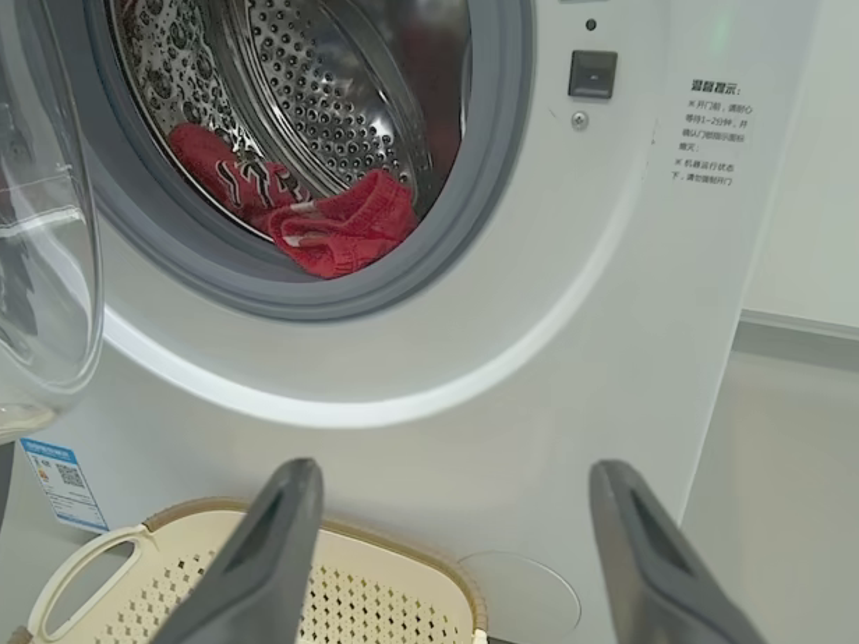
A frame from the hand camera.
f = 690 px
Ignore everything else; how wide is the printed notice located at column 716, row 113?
3.1 centimetres.
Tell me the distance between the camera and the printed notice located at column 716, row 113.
30.0 centimetres.
